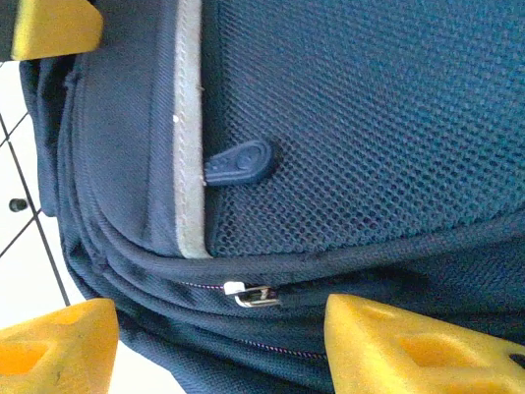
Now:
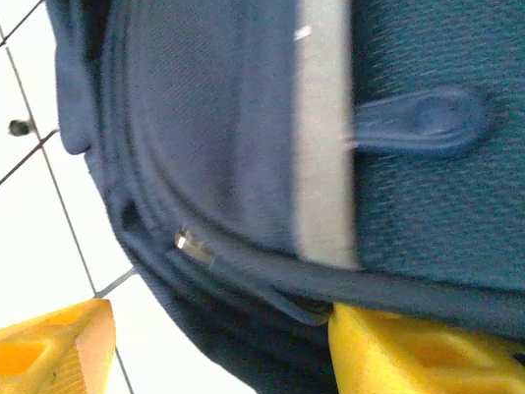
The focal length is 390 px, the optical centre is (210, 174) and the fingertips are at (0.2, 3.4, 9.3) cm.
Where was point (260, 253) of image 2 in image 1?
[158, 258]
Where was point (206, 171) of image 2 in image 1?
[131, 212]
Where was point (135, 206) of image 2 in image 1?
[81, 243]
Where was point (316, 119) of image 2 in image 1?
[185, 169]
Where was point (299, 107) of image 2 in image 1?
[176, 162]
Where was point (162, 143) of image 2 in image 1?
[101, 196]
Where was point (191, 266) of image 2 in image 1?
[117, 280]
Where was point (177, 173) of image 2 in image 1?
[112, 216]
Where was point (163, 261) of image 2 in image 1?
[101, 282]
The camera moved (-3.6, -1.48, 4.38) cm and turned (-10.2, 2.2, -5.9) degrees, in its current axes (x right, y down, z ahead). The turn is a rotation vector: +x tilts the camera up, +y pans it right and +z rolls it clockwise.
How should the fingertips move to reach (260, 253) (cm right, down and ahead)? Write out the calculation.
Match in image 1: (158, 258)
Lens distortion: small
With the camera's turn undone = (158, 258) rotated by (10.2, -2.2, 5.9) degrees = (139, 181)
Parallax in x = 139 - 260 = -121 px
Pixels from centre = 139 - 210 = -71 px
Depth = (focal length * move right - pixels from centre * move ahead) / parallax = (390 * (-3.6) - (-71) * 4.38) / (-121) = (-1404 - (-310.98)) / (-121) = -1093.02 / (-121) = 9.0 cm
Right of the camera = (x - centre x) * depth / focal length = (260 - 210) * 9.0 / 390 = 1.2 cm
Down from the camera = (y - centre y) * depth / focal length = (253 - 174) * 9.0 / 390 = 1.8 cm
From the fingertips = (right, down, depth) - fingertips = (1.2, 1.8, 9.0) - (0.2, 3.4, 9.3) = (1.0, -1.6, -0.3) cm
Would closing now pinch that exact spot? maybe
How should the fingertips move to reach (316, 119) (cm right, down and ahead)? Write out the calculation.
Match in image 1: (185, 169)
Lens distortion: small
With the camera's turn undone = (185, 169) rotated by (10.2, -2.2, 5.9) degrees = (174, 95)
Parallax in x = 174 - 316 = -142 px
Pixels from centre = 174 - 210 = -36 px
Depth = (focal length * move right - pixels from centre * move ahead) / parallax = (390 * (-3.6) - (-36) * 4.38) / (-142) = (-1404 - (-157.68)) / (-142) = -1246.32 / (-142) = 8.8 cm
Right of the camera = (x - centre x) * depth / focal length = (316 - 210) * 8.8 / 390 = 2.4 cm
Down from the camera = (y - centre y) * depth / focal length = (119 - 174) * 8.8 / 390 = -1.2 cm
From the fingertips = (right, down, depth) - fingertips = (2.4, -1.2, 8.8) - (0.2, 3.4, 9.3) = (2.2, -4.6, -0.5) cm
Would closing now pinch that exact spot? no
